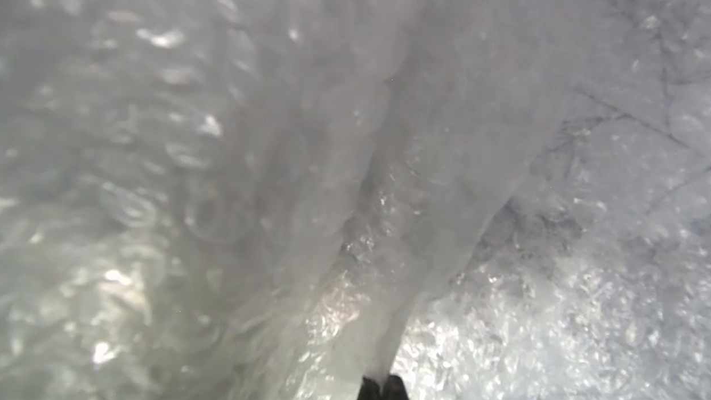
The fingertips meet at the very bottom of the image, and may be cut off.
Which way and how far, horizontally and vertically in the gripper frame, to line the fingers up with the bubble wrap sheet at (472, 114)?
Right 2.5 cm, then up 5.6 cm
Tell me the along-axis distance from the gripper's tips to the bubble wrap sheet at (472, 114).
3.9 cm
